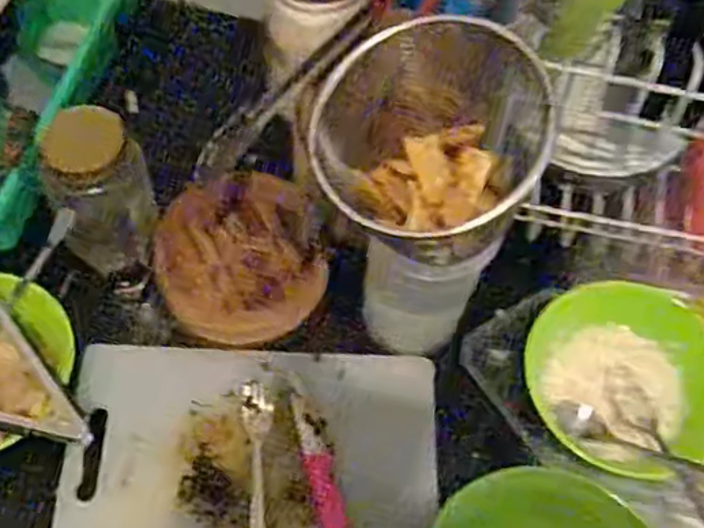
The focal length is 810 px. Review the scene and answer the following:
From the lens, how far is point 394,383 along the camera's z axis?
0.66m

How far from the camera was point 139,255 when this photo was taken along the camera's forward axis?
0.66 metres

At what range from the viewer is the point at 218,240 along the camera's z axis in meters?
0.67

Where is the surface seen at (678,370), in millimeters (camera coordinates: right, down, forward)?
(251, 84, 641)

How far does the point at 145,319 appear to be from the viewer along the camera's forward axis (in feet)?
2.17

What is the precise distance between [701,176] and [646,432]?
235 mm

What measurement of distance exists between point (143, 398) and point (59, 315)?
9.5 centimetres

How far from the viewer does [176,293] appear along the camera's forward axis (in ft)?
2.19

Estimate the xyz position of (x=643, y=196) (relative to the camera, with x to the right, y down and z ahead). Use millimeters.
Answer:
(249, -56, 727)

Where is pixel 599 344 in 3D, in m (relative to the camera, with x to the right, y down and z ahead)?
(0.190, 0.064, 0.637)

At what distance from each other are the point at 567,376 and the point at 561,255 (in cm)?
12.0

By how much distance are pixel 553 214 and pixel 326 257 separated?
199 millimetres

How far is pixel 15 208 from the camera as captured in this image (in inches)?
26.05

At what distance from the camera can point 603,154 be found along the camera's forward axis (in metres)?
0.66

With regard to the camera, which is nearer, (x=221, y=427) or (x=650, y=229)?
(x=221, y=427)

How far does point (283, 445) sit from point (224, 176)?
225mm

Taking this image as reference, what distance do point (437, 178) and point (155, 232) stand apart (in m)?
0.25

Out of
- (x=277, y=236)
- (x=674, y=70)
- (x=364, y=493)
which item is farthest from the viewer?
(x=277, y=236)

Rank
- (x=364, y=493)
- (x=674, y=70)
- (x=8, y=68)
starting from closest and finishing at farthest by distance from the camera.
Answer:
(x=674, y=70)
(x=364, y=493)
(x=8, y=68)

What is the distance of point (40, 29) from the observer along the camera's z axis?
75.6 centimetres

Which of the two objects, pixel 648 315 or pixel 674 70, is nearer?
pixel 674 70

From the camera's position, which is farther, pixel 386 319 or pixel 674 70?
pixel 386 319

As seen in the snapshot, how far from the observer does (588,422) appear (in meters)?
0.60
